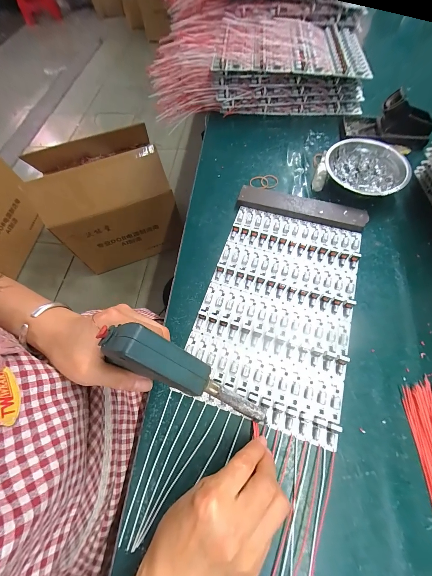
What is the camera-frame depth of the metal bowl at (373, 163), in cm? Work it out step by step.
Opposite edges: (324, 157), (411, 177)
Physical size across the view ≈ 14.6 cm
Size in the image = √((411 − 324)² + (177 − 157)²) = 89 px
Focal length ≈ 240 px
Distance = focal length × physical size ÷ size in the image = 240 × 14.6 ÷ 89 = 39.4 cm
